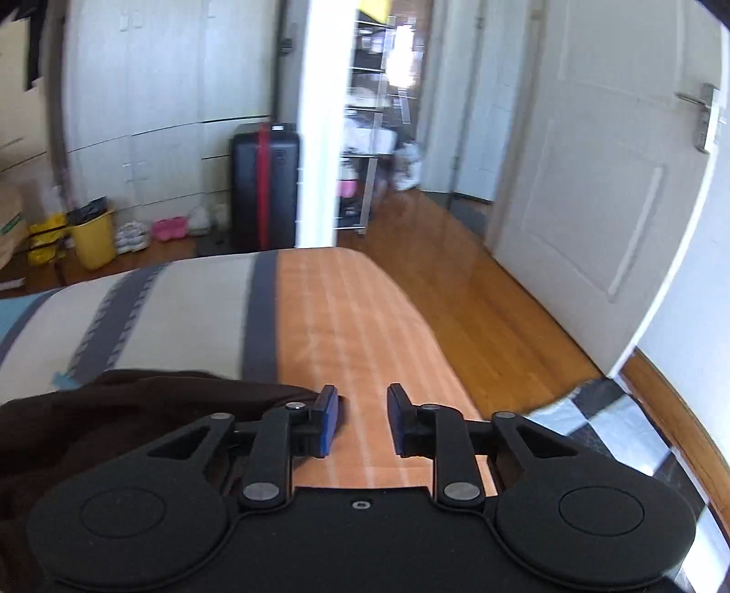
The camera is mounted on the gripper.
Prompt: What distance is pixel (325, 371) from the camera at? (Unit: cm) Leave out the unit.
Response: 28.0

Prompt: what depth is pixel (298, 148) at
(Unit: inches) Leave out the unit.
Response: 33.1

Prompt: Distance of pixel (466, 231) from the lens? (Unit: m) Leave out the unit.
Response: 1.859

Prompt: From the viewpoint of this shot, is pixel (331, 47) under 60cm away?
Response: no

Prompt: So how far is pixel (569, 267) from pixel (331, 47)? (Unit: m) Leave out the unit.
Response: 1.160

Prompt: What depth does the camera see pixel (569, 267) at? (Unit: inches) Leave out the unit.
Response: 44.8

